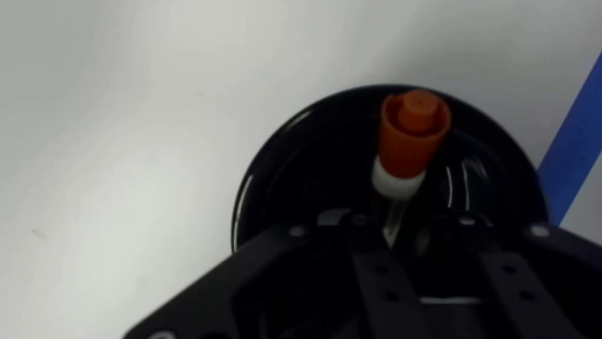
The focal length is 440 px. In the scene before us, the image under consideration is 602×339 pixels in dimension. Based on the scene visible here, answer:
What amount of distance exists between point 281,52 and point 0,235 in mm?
195

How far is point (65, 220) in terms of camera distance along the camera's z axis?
0.827ft

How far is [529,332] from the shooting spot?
77 mm

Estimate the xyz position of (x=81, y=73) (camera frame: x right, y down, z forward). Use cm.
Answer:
(-11.9, -5.2, 23.5)

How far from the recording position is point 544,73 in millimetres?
215

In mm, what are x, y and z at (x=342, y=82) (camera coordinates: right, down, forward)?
(22, -45, 224)

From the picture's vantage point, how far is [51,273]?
259 millimetres

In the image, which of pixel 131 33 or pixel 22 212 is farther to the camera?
pixel 22 212

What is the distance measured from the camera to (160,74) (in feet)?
0.761

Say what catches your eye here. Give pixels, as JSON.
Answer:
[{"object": "mug", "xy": [306, 155]}, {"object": "marker", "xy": [400, 178]}]

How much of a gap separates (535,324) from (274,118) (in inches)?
6.73

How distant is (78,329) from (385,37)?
0.797 ft

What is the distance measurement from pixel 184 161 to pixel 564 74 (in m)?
0.201

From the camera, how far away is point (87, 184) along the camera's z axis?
0.247m

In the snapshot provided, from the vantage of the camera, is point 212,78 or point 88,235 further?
point 88,235

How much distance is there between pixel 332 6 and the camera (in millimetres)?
218

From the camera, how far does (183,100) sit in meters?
0.233
